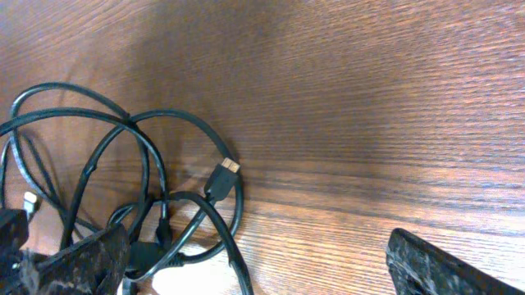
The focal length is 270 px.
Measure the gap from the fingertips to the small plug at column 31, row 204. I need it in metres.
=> 0.401 m.
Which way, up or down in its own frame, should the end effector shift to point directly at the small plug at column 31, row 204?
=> Down.
